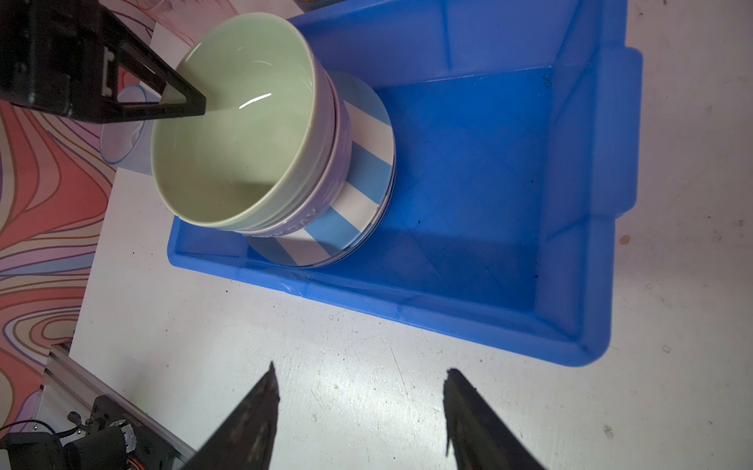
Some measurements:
> Vertical offset of the blue-and-white striped plate @ [367, 163] w.r.t. gripper axis, gripper frame.
Up: 2.9 cm.
> Tell me the sideways offset of the blue-and-white striped plate @ [367, 163] relative to the end effector.
Right: 0.9 cm.
> Left or right of the gripper: the white lettered dish @ [323, 205]?
Left.
